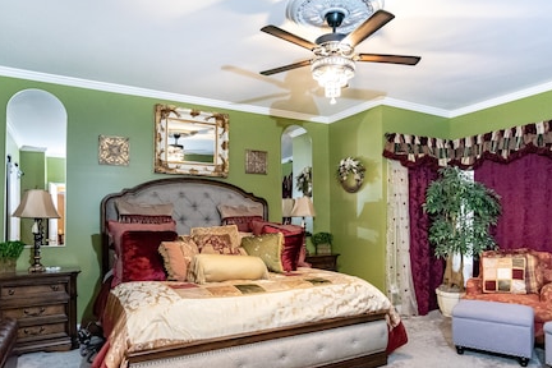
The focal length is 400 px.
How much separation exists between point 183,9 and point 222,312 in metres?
2.05

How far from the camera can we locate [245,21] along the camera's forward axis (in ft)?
9.69

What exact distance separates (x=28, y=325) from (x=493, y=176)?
503 centimetres

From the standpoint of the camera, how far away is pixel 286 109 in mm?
5317

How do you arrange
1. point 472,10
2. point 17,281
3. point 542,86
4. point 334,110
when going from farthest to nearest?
point 334,110, point 542,86, point 17,281, point 472,10

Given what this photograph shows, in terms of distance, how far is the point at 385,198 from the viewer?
4741 mm

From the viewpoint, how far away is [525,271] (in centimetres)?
382

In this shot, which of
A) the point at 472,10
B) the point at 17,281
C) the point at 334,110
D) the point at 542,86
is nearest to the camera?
the point at 472,10

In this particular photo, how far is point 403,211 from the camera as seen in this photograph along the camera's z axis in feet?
15.9

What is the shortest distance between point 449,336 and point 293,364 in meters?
1.98

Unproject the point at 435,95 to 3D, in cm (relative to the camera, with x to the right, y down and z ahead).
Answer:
(185, -103, 461)

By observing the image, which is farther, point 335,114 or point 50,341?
point 335,114

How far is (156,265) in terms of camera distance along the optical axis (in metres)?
3.35

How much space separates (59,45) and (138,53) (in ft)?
2.03

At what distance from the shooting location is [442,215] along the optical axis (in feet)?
16.3

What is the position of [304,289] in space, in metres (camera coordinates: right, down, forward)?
(0.22, 0.78, 2.91)

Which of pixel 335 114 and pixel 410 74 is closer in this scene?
pixel 410 74

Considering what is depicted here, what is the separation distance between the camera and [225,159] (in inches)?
195

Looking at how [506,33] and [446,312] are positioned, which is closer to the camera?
[506,33]

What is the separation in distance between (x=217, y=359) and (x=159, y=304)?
1.68ft

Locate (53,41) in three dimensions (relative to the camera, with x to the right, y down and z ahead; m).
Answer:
(-1.80, -1.15, 3.37)

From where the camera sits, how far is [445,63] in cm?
368

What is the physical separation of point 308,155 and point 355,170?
37.1 inches
